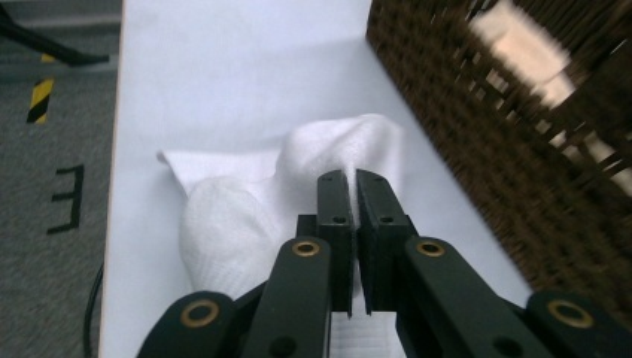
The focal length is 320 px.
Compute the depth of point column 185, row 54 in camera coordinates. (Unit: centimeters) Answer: Approx. 25.0 centimeters.
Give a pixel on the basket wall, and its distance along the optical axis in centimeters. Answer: column 479, row 126, 17.8 centimeters
